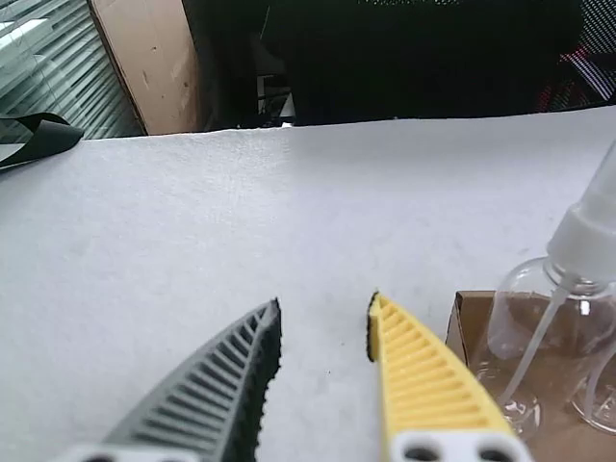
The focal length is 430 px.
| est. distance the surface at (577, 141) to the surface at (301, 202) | 9.6 inches |
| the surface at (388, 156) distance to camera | 15.5 inches |
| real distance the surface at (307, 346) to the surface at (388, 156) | 8.1 inches |
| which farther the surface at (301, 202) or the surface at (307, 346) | the surface at (301, 202) |
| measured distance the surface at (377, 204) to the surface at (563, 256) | 8.0 inches |
